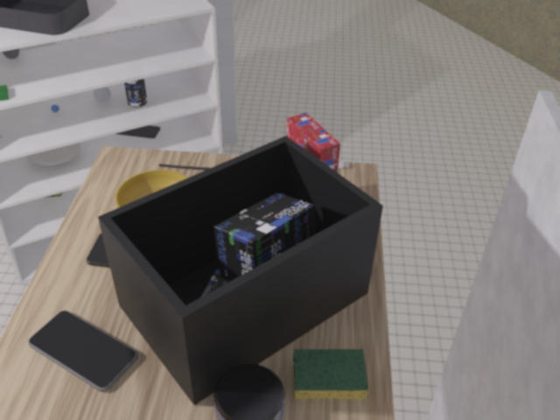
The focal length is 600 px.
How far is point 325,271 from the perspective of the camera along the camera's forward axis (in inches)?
30.13

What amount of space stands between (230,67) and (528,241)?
1.699 meters

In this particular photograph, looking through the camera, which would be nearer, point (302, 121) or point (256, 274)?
point (256, 274)

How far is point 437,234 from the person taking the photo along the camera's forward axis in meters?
2.278

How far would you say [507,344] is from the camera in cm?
107.7

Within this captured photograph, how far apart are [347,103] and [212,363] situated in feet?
7.959

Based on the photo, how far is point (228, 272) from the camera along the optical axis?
77.8 centimetres

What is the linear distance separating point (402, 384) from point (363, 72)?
6.349 ft

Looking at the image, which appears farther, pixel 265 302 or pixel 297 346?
pixel 297 346

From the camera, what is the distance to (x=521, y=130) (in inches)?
111.64

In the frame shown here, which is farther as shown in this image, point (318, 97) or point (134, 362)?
point (318, 97)

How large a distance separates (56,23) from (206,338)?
1246mm

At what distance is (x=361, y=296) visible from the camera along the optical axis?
0.873 metres

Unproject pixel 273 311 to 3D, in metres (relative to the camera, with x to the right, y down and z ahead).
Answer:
(-0.008, 0.124, 0.736)

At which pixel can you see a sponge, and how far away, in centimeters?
(330, 374), 74.6 centimeters

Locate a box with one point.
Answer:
(262, 234)

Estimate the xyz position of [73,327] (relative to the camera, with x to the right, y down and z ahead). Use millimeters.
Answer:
(-281, 160, 813)

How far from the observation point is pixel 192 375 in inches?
27.52

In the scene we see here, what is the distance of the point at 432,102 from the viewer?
3.014 metres
